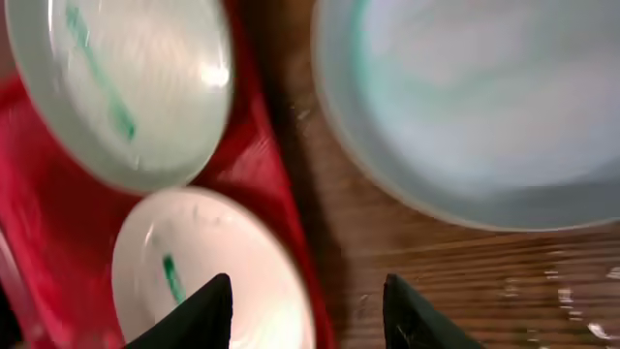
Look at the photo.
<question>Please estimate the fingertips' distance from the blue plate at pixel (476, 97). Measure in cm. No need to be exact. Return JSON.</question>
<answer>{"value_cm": 13}</answer>
